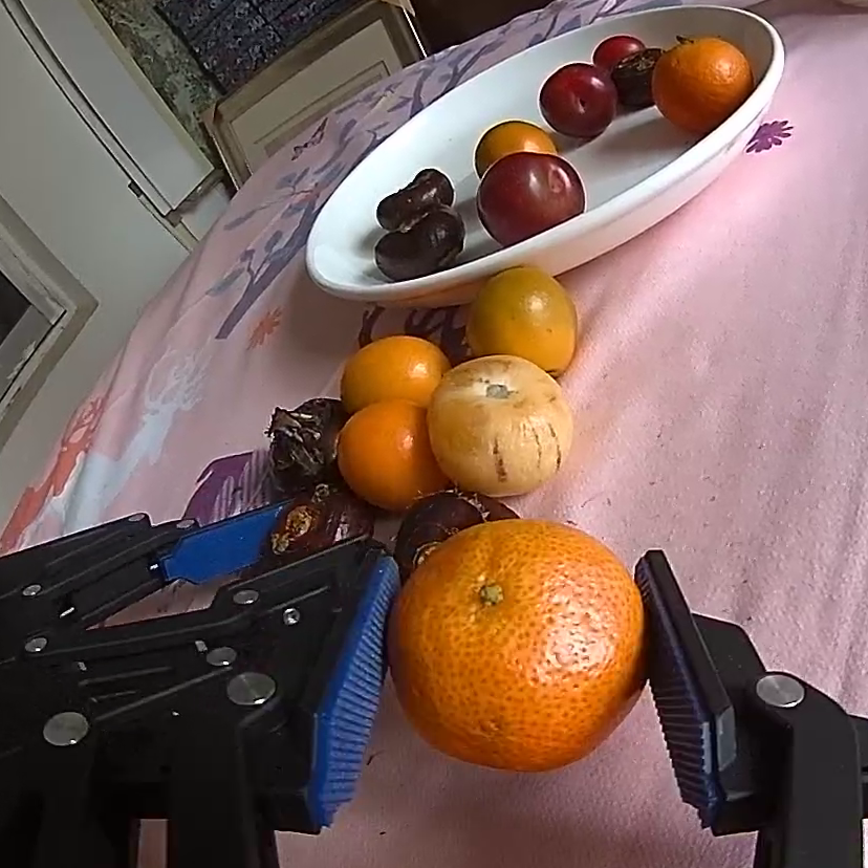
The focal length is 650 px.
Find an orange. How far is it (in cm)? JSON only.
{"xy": [516, 629], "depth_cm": 9.3}
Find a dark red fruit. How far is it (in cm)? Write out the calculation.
Location: (527, 193)
Edges: (479, 214), (574, 171)
Size in pixels = sqrt((574 - 479)^2 + (214 - 171)^2) = 104 px
Physical size: about 4.0 cm
Distance = focal length * physical size / size in pixels = 650 * 4.0 / 104 = 25.0 cm
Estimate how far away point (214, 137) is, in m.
1.416
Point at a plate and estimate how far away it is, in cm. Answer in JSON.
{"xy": [627, 198], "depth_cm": 19.9}
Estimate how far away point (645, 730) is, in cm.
12.4
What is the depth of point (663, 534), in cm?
15.8
